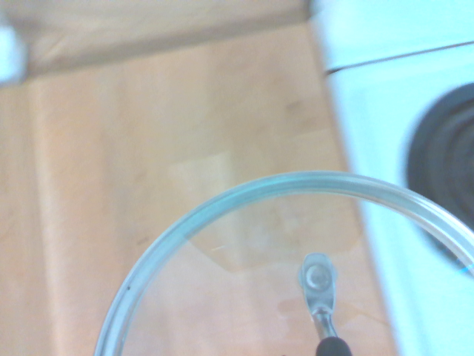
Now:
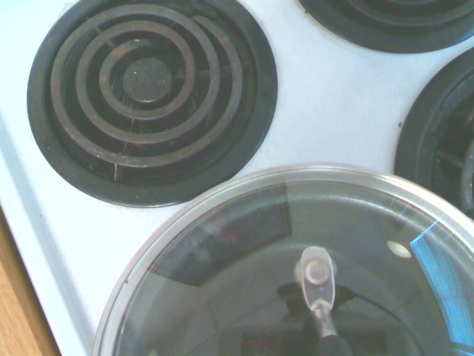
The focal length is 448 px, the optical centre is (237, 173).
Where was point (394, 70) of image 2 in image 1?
out of view
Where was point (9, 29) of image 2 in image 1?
[375, 105]
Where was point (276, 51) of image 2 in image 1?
out of view
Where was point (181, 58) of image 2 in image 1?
out of view
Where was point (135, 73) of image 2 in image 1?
out of view
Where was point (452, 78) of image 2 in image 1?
out of view
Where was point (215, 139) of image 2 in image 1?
out of view
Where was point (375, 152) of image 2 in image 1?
out of view
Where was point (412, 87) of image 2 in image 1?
out of view
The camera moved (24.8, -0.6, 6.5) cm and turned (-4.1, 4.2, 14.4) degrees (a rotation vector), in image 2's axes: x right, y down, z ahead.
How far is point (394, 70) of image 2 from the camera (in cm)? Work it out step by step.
In image 1: out of view, so can't triangulate
Depth by eye ≈ 33.6 cm
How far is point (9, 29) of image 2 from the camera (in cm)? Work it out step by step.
In image 1: (375, 105)
Lens distortion: small
With the camera's turn undone = (375, 105) rotated by (4.1, -4.2, -14.4) degrees = (317, 45)
Disparity in x = 317 − 9 = 308 px
Pixels from centre = 317 − 237 = 80 px
Depth = (focal length × move right − pixels from centre × move ahead) ÷ disparity = (448 × 24.8 − 80 × 6.5) ÷ 308 = (11110.4 − 520) ÷ 308 = 10590.4 ÷ 308 = 34.4 cm
